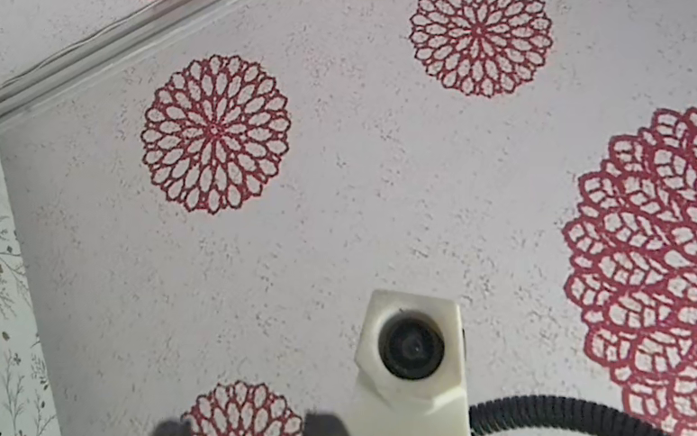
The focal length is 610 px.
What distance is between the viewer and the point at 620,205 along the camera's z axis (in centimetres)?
73.0

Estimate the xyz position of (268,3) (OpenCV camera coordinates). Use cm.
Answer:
(-11.4, -28.1, 80.3)

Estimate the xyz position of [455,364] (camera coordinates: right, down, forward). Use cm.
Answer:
(3.3, 4.3, 22.0)

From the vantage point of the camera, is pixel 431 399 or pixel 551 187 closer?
pixel 431 399

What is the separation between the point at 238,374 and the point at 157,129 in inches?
12.27

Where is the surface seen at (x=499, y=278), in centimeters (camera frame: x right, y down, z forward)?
(15.8, 5.6, 72.6)

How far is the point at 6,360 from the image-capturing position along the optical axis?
613 mm

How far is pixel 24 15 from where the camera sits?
69.0cm

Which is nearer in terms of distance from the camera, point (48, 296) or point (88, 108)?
point (48, 296)

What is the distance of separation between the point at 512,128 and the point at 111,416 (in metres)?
0.57

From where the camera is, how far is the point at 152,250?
76.0 centimetres

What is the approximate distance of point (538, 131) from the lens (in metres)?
0.75

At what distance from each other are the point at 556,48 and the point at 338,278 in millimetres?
373

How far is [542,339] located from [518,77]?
28.0cm

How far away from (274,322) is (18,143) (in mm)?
426

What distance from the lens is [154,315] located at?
74.6 cm

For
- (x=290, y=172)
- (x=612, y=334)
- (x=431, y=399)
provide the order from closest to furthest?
(x=431, y=399), (x=612, y=334), (x=290, y=172)

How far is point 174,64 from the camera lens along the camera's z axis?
2.627 feet

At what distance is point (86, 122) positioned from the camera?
79.5 cm

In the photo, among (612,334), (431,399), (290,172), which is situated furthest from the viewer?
(290,172)

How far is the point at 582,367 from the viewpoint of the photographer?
0.71 m

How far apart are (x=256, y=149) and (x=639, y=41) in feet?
1.57

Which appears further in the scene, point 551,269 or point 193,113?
point 193,113
